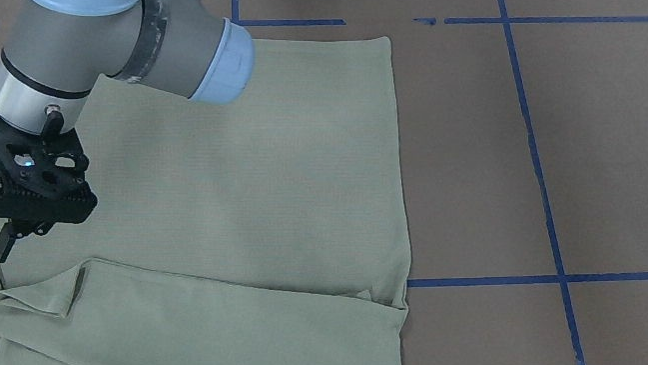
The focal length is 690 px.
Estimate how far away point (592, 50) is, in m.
1.01
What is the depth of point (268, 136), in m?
0.92
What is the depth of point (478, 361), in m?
0.81
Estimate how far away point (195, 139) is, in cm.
91.4
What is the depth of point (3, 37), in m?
0.97
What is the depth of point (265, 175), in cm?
89.0
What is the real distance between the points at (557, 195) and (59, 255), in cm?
64.2
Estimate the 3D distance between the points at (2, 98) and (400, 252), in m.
0.50
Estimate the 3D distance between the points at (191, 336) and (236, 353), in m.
0.06
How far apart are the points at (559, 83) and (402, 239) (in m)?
0.34
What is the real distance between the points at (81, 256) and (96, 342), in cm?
11.0
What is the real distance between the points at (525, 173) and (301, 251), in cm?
32.4
